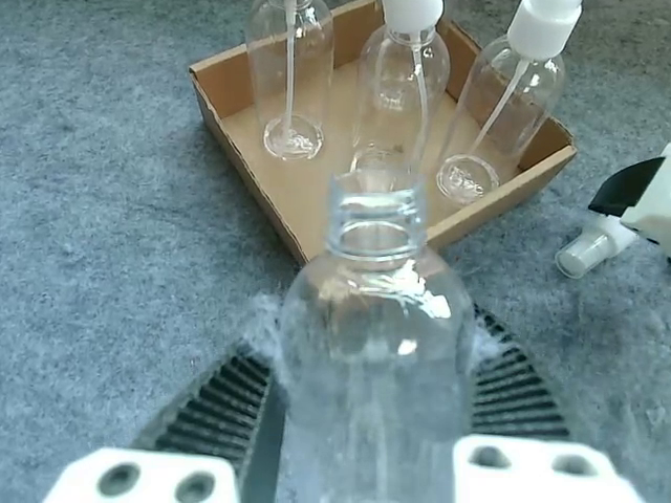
Input: What's the range from the camera to the point at (157, 58) in centimeters?
Output: about 32.1 centimetres
Input: The point at (532, 112) — depth in centimeters?
Output: about 20.9 centimetres
Input: Distance, the point at (157, 58) to the point at (532, 112) in centimeters?
Output: about 24.5 centimetres
Input: How far back from the lens is the point at (645, 243) in centimeters?
Output: about 27.3 centimetres
